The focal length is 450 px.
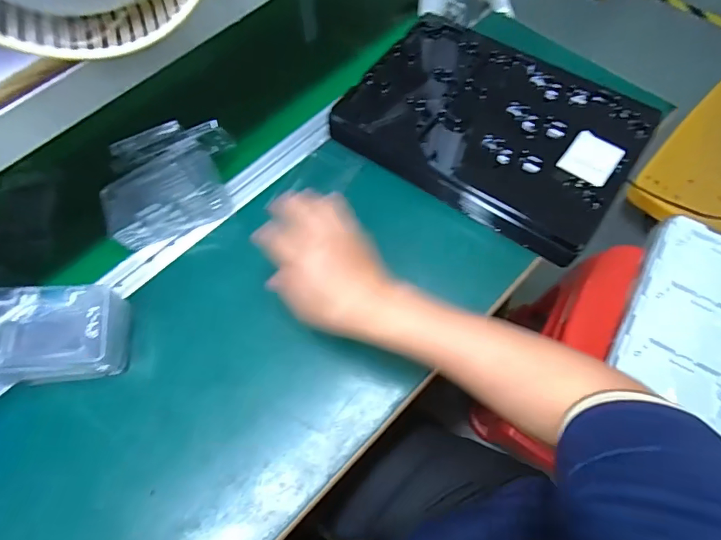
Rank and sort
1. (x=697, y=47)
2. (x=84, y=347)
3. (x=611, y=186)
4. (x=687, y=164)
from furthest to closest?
(x=697, y=47)
(x=687, y=164)
(x=611, y=186)
(x=84, y=347)

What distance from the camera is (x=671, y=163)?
1.138 metres

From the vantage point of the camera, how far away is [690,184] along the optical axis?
1130mm

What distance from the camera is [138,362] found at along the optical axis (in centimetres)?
46.3

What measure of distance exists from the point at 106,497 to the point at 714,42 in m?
2.254

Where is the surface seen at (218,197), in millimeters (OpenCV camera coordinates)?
(-168, -86, 528)

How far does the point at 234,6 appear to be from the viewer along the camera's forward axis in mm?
409

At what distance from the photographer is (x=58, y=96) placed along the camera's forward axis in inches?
13.65

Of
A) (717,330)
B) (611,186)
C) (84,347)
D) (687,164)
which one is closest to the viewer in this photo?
(84,347)

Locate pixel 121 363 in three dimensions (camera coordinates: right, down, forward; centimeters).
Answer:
(-24.5, 9.7, 45.4)

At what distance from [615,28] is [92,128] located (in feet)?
6.474

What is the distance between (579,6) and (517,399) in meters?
1.974

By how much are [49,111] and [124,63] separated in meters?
0.070

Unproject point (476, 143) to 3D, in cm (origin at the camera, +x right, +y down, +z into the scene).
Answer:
(13.9, -15.2, 53.8)

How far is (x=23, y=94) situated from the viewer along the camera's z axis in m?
0.326

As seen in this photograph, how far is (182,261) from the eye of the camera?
51.5cm

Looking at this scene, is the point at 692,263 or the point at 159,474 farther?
the point at 692,263

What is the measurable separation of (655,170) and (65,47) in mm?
1286

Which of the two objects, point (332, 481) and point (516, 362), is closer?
point (516, 362)

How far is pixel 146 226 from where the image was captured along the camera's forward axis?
49.4 centimetres

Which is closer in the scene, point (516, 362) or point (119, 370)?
point (516, 362)

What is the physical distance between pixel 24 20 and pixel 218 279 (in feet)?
0.891

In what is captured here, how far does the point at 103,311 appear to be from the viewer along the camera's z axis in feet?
1.377
